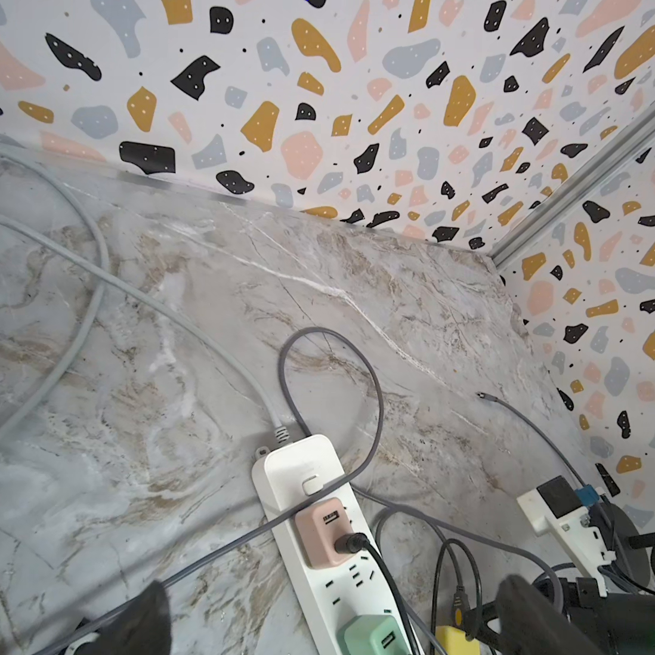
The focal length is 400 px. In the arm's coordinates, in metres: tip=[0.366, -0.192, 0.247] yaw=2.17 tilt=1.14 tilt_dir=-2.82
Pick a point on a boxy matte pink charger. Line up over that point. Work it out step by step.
Boxy matte pink charger: at (323, 534)
Where the gripper would land: (149, 643)
Error right in the image ~ 0.087 m
Error up in the image ~ 0.058 m
Image right, in the arm's axes = (cos(yaw), sin(yaw)) = (cos(2.17), sin(2.17)) = (-0.564, 0.826)
Image up, in the arm's axes = (-sin(yaw), cos(yaw)) = (-0.826, -0.564)
Move = error right * image right + error up * image up = 0.087 * (-0.564, 0.826) + 0.058 * (-0.826, -0.564) = (-0.097, 0.039) m
Target = tip + move = (0.366, -0.192) + (-0.097, 0.039) = (0.269, -0.153) m
Distance to move = sqrt((-0.097)**2 + 0.039**2) = 0.105 m
Lined up to begin with (within 0.02 m)? 0.105 >= 0.02, so no
